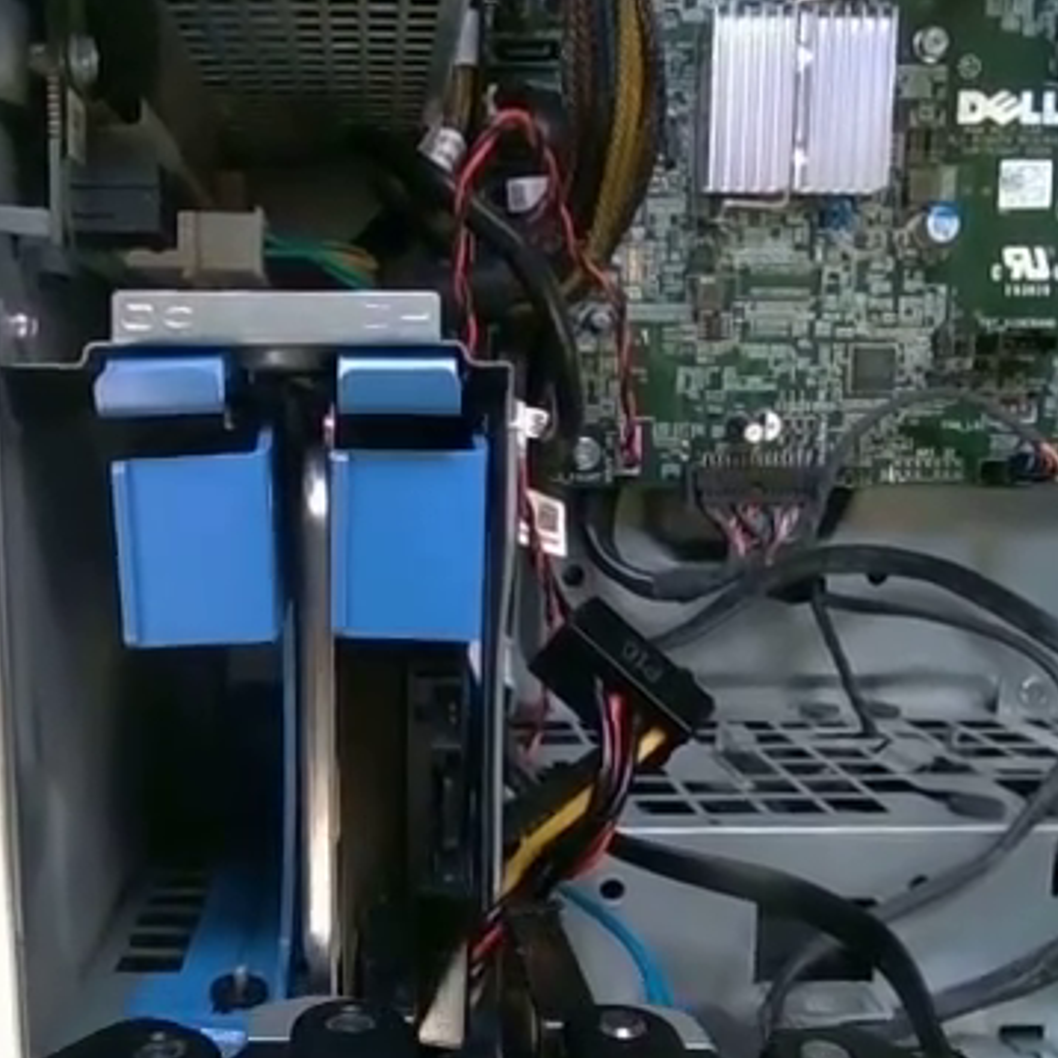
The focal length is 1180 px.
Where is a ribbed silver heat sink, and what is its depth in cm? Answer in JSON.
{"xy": [796, 96], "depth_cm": 27.7}
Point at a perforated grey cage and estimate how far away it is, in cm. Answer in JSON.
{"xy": [899, 772], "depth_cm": 26.2}
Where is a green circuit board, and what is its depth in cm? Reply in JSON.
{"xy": [958, 317], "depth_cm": 29.1}
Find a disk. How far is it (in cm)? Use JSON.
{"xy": [415, 536], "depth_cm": 16.1}
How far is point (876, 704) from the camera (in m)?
0.312
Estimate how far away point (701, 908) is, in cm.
22.8
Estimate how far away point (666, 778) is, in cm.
26.0
